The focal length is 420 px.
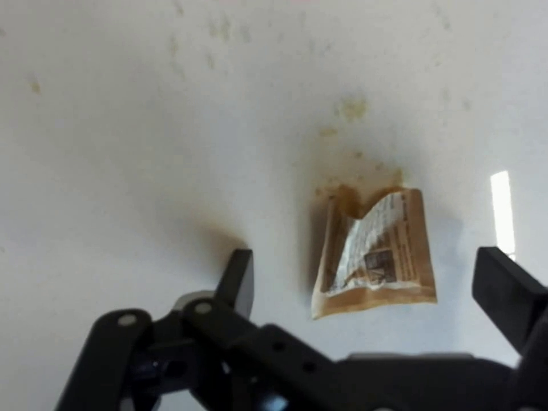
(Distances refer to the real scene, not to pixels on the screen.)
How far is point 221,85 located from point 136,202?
0.048 m

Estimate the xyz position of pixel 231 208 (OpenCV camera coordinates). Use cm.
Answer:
(-1.5, 0.1, 14.5)

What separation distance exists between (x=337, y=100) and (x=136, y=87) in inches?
2.43

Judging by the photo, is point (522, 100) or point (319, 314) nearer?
point (522, 100)

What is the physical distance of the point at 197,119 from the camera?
0.433ft

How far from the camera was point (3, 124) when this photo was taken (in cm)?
12.7

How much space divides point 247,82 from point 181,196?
0.044 m

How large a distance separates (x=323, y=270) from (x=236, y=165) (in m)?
0.051

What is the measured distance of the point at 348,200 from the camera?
148 mm

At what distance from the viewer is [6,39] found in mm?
118

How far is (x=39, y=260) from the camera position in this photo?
0.147m

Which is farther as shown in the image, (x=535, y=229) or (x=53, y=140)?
(x=535, y=229)

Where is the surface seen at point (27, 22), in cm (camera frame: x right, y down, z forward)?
(-6.7, -5.0, 11.7)

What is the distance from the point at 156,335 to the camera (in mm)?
108

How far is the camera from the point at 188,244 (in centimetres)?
15.0

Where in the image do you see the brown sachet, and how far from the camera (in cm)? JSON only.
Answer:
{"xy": [391, 263], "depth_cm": 15.1}

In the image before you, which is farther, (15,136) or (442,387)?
(15,136)

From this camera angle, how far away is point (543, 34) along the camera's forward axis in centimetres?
13.0
